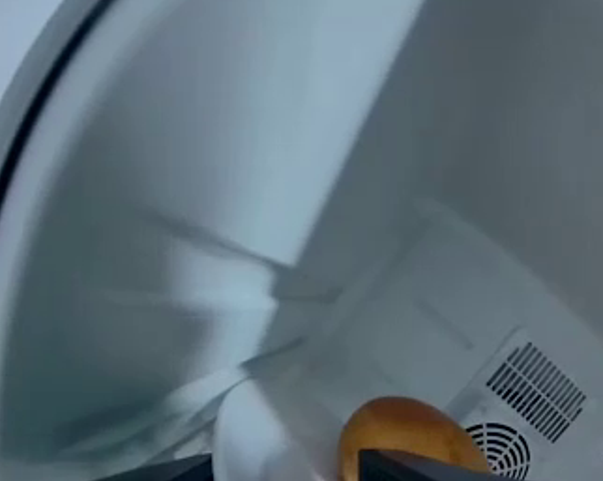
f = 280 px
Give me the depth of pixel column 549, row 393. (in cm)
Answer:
About 14.8 centimetres.
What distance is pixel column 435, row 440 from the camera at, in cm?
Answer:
About 8.6 centimetres.
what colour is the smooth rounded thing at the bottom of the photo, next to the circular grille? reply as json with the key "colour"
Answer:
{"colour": "orange"}
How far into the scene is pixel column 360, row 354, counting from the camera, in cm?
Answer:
About 19.2 centimetres.
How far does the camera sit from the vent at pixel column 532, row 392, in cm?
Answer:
About 15.2 centimetres.
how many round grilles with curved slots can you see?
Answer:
just one
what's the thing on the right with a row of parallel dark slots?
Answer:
a vent
